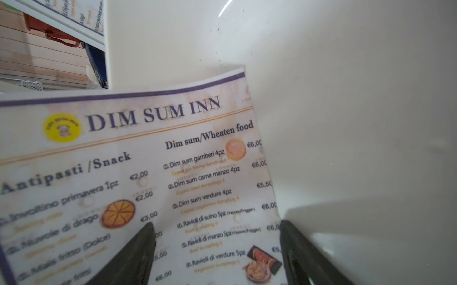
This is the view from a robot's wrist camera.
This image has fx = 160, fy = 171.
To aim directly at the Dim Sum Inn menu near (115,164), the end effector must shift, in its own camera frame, up.
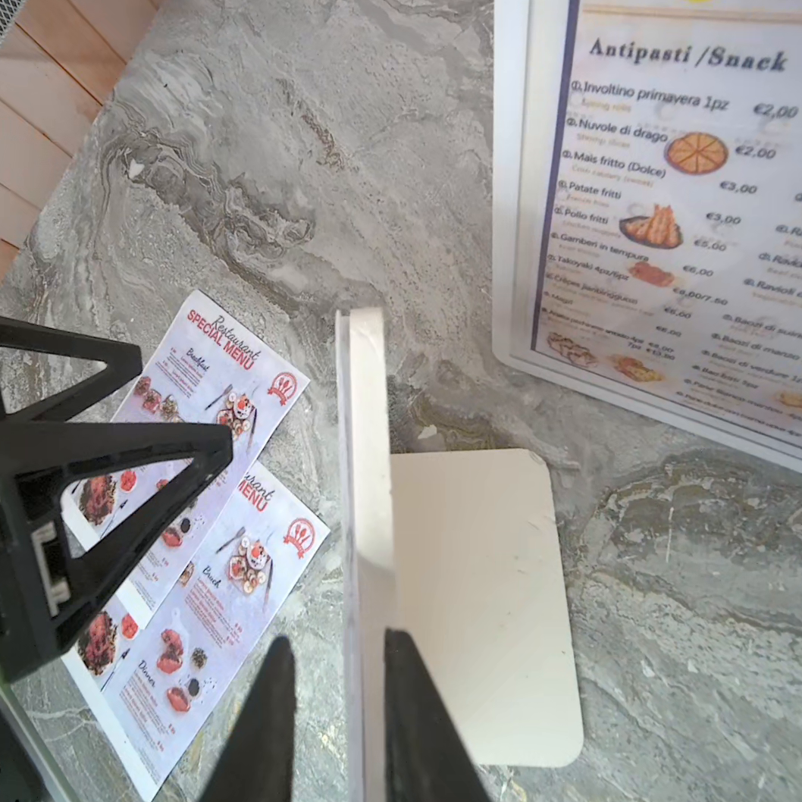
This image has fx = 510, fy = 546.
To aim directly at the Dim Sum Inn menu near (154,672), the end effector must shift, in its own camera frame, down.
